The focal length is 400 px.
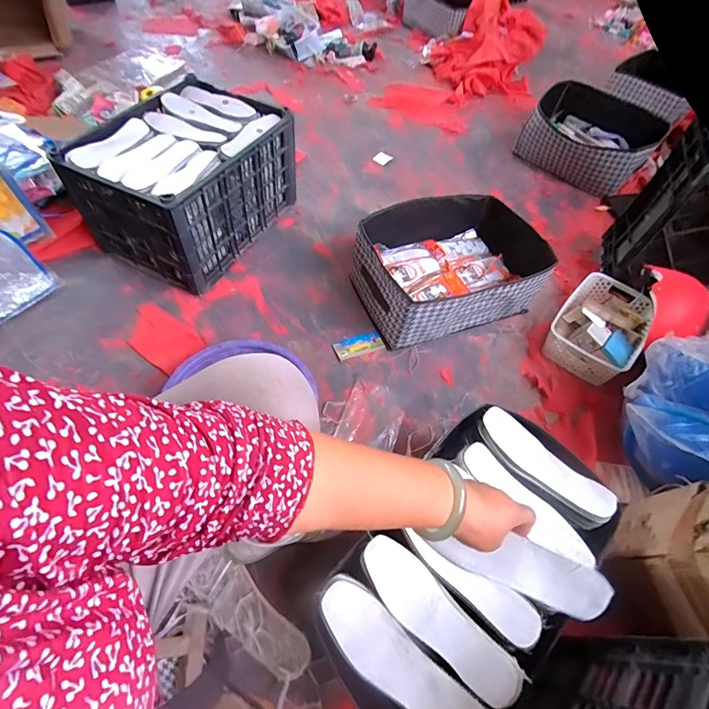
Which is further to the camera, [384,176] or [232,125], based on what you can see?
[384,176]

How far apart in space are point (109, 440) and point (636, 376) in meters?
0.986

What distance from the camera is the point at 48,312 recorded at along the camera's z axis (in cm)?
104.6

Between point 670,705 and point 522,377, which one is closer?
point 670,705

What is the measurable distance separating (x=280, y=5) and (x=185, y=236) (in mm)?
1645

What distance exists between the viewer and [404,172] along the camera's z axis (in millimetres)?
1334

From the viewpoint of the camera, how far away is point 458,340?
1.033 m

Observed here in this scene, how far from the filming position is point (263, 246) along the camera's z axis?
1.182 metres

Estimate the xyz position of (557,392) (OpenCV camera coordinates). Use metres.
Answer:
(0.484, 0.092, 0.966)

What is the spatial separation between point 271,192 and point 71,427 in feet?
3.568

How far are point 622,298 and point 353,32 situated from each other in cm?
179.5

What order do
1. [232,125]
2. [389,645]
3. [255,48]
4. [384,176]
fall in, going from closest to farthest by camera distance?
[389,645] < [232,125] < [384,176] < [255,48]

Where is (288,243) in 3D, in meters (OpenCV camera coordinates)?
(-0.198, -0.329, 1.201)

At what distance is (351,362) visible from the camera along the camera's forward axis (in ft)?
3.178

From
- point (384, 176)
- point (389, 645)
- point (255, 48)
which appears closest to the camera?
point (389, 645)

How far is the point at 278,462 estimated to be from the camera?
0.297 metres

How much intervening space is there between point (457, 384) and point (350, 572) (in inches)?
20.85

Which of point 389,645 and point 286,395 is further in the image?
point 389,645

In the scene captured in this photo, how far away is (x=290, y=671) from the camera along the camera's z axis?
62.6cm

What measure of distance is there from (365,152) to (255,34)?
0.888 metres

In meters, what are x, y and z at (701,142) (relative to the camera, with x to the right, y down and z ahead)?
(0.796, -0.486, 0.931)

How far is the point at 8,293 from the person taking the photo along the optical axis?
104.1cm

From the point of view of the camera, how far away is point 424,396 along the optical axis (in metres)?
0.895
